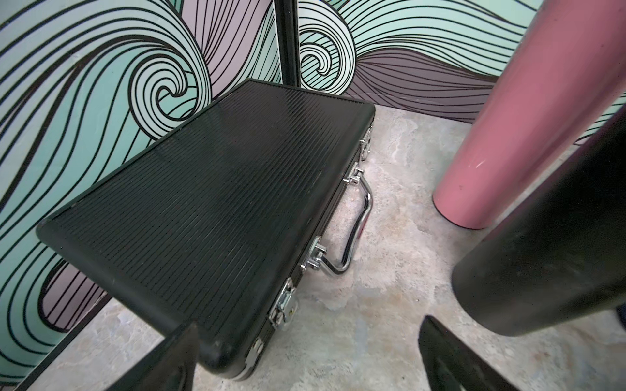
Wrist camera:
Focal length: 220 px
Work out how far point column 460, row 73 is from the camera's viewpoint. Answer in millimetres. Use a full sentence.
The camera is separated from point column 460, row 73 by 359 mm.

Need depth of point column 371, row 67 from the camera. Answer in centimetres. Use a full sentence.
Along the camera's viewing axis, point column 371, row 67 is 40.5 cm out.

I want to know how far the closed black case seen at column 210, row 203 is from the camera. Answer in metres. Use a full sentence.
Measured from the camera, the closed black case seen at column 210, row 203 is 0.190 m away.

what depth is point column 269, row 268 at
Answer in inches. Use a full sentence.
In camera coordinates, point column 269, row 268 has a depth of 6.0 in.

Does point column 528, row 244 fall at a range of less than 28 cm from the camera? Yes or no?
yes

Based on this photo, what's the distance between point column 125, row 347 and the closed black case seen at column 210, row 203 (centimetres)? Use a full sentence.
The direct distance between point column 125, row 347 and the closed black case seen at column 210, row 203 works out to 12.9 cm.

